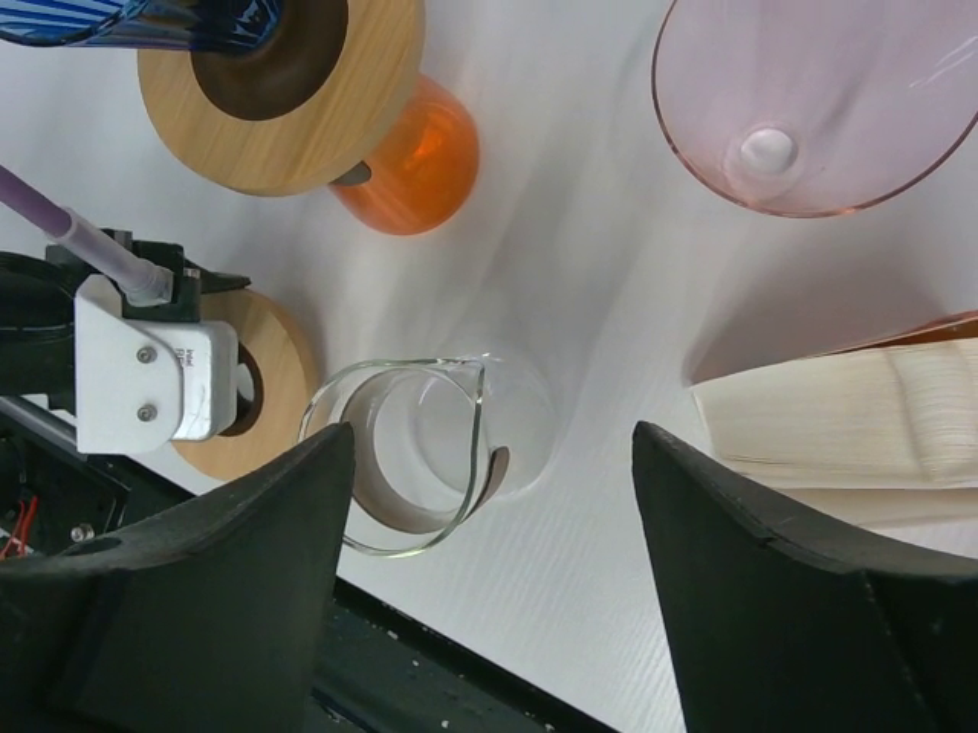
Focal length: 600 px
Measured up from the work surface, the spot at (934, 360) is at 109 millimeters.
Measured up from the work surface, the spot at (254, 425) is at 26 millimeters.
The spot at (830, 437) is 86 millimeters above the work surface.
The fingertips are 189 millimeters off the work surface.
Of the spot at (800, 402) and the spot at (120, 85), the spot at (800, 402) is higher.
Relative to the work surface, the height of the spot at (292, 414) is 26 millimeters.
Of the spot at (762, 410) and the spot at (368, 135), the spot at (368, 135) is higher.
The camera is 333 millimeters above the work surface.
